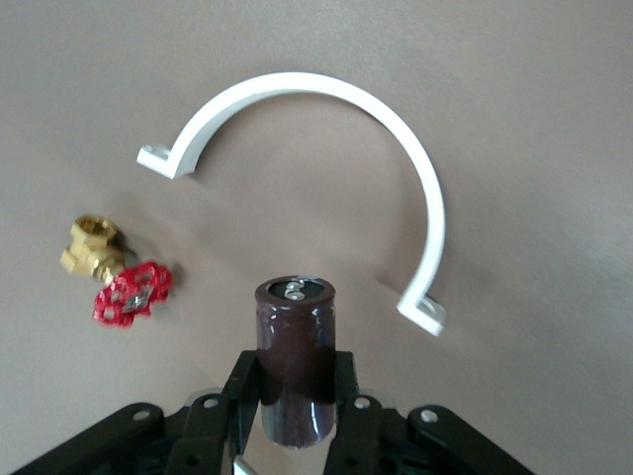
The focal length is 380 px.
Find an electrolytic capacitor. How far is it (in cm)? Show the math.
Pixel: (297, 341)
Opposite edges: (295, 276), (296, 447)
Size in the image = sqrt((296 - 295)^2 + (447 - 276)^2) = 171 px
True size ≈ 6.6 cm
Distance from the camera = focal length * true size / size in the image = 380 * 6.6 / 171 = 14.7 cm
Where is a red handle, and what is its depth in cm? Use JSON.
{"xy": [118, 278], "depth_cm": 22.6}
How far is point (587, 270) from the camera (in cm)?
20.6
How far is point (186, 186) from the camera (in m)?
0.245
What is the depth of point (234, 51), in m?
0.214
